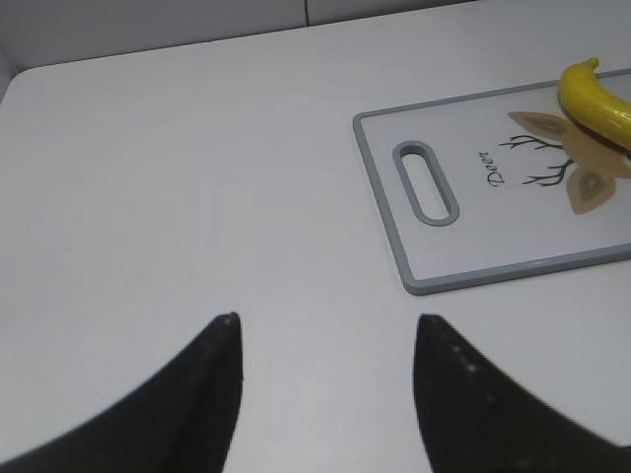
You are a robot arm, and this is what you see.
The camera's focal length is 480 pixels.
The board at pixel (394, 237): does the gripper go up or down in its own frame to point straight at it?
down
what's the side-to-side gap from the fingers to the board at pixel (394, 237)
right: 6.2 centimetres
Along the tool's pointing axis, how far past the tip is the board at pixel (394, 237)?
about 28.2 centimetres
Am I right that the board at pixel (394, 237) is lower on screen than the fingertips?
no
